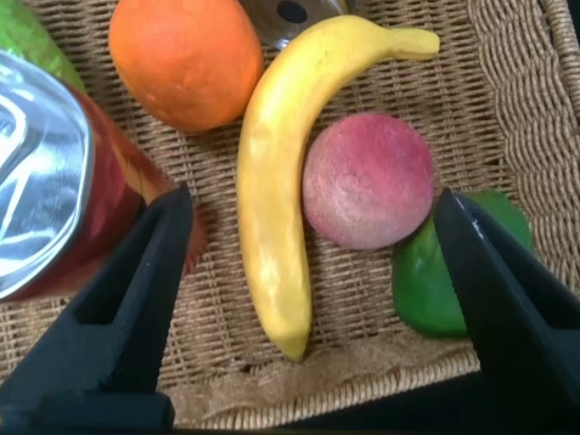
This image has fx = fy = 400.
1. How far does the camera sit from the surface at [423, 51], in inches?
9 in
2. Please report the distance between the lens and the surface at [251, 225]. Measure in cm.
20 cm
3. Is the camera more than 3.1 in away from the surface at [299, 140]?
yes
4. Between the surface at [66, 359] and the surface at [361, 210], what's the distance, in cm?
14 cm
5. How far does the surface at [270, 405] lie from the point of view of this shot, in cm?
17 cm
